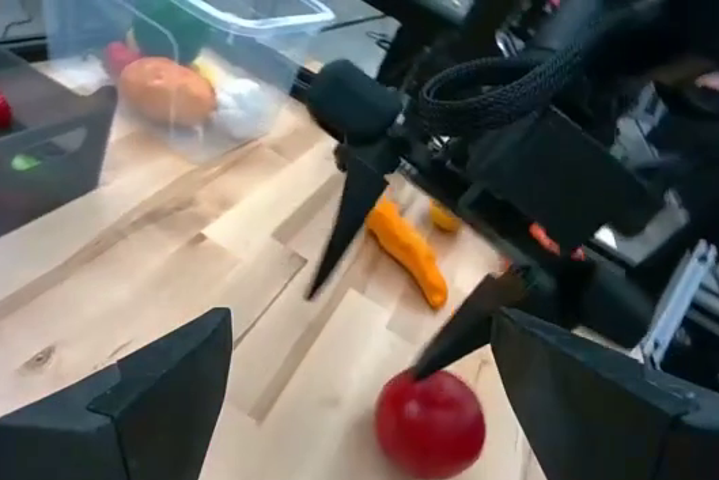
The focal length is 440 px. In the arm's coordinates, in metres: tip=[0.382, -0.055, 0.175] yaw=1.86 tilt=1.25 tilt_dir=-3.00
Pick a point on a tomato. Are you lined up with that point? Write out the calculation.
Tomato: at (431, 430)
Going straight down, the gripper lands: below the image
Gap right in the image ≈ 0.110 m
Gap up in the image ≈ 0.053 m
Image right, in the arm's axes = (cos(yaw), sin(yaw)) = (cos(1.86), sin(1.86)) = (-0.285, 0.958)
Image up, in the arm's axes = (-sin(yaw), cos(yaw)) = (-0.958, -0.285)
Move = gap right * image right + gap up * image up = 0.110 * (-0.285, 0.958) + 0.053 * (-0.958, -0.285) = (-0.082, 0.090) m
Goal = tip + move = (0.382, -0.055) + (-0.082, 0.090) = (0.300, 0.035) m
Distance to move = sqrt((-0.082)^2 + 0.090^2) = 0.122 m
Lined up (within 0.02 m)? 0.122 >= 0.02, so no
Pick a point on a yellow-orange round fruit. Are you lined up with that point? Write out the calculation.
Yellow-orange round fruit: at (165, 89)
Going straight down, the gripper lands: below the image
Gap right in the image ≈ -0.119 m
Gap up in the image ≈ 0.331 m
Image right, in the arm's axes = (cos(yaw), sin(yaw)) = (cos(1.86), sin(1.86)) = (-0.285, 0.958)
Image up, in the arm's axes = (-sin(yaw), cos(yaw)) = (-0.958, -0.285)
Move = gap right * image right + gap up * image up = -0.119 * (-0.285, 0.958) + 0.331 * (-0.958, -0.285) = (-0.283, -0.208) m
Goal = tip + move = (0.382, -0.055) + (-0.283, -0.208) = (0.099, -0.263) m
Distance to move = sqrt((-0.283)^2 + (-0.208)^2) = 0.351 m
Lined up (within 0.02 m)? 0.351 >= 0.02, so no
